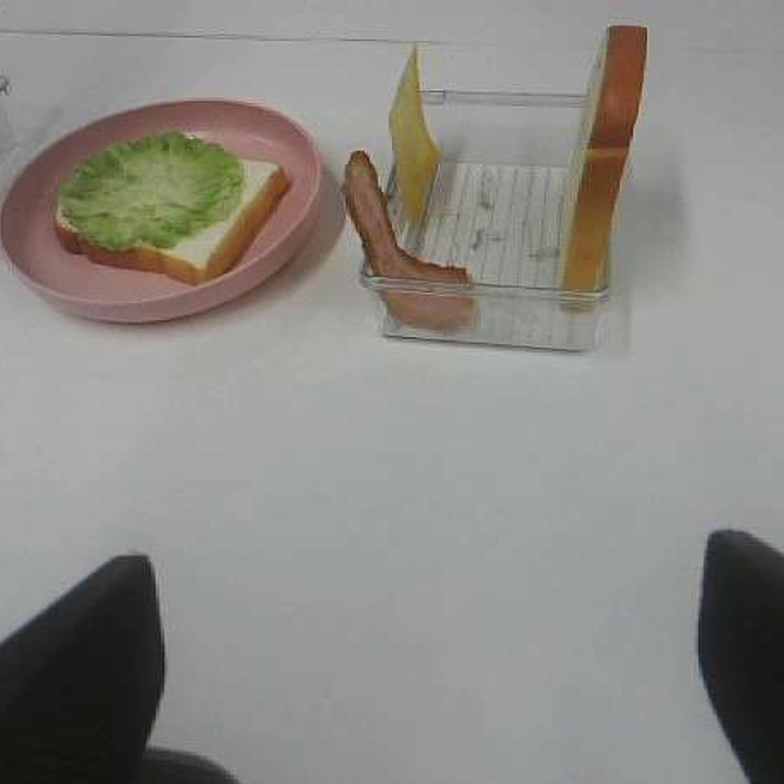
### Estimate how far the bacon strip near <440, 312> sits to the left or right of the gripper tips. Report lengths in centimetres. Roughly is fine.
About 2 cm to the right.

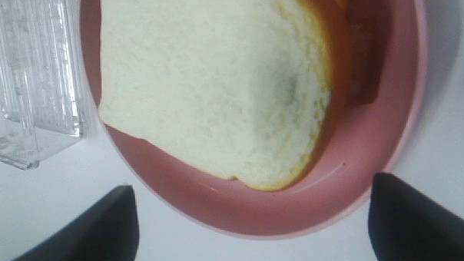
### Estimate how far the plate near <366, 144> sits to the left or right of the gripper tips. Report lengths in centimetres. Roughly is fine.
About 6 cm to the right.

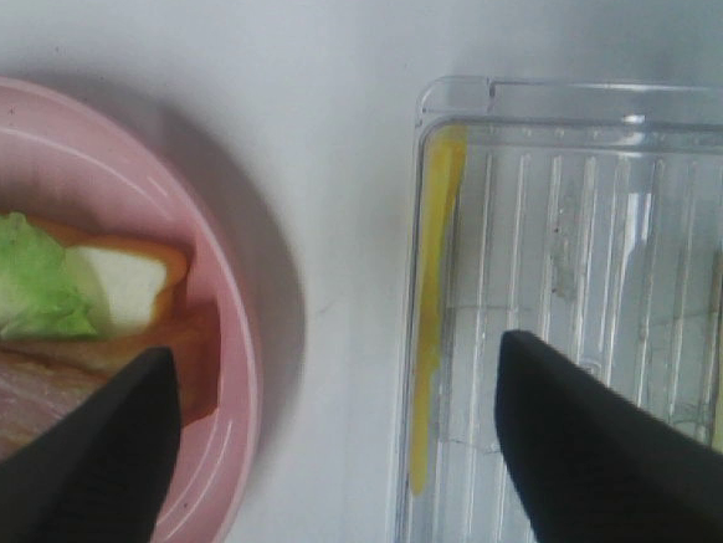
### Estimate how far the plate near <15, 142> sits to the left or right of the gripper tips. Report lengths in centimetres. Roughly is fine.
About 11 cm to the left.

